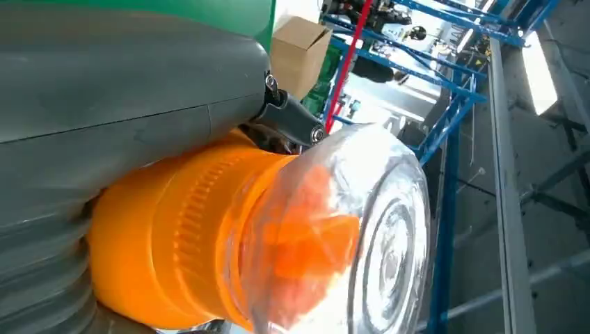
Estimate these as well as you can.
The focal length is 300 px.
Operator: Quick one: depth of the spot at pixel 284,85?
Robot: The depth is 37.3 in.
